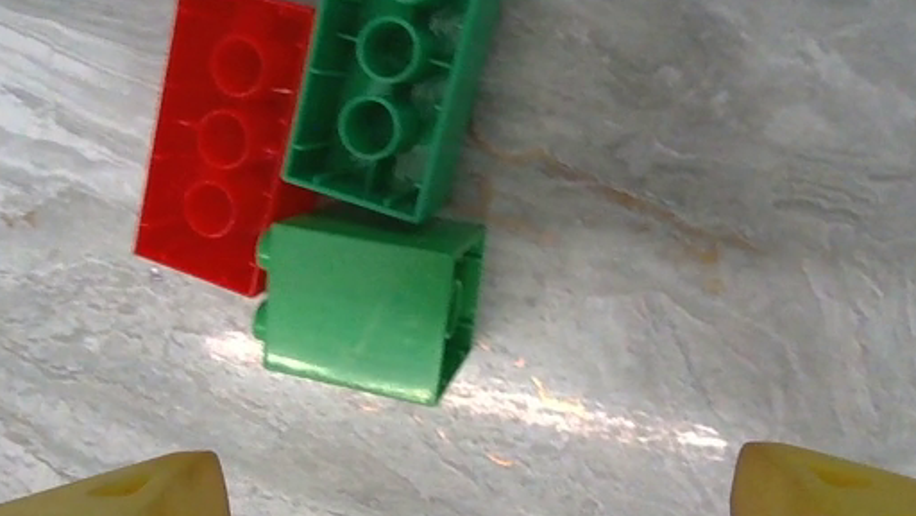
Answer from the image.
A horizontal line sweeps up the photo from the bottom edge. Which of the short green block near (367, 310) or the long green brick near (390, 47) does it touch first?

the short green block

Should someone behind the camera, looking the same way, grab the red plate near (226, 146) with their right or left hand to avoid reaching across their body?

left

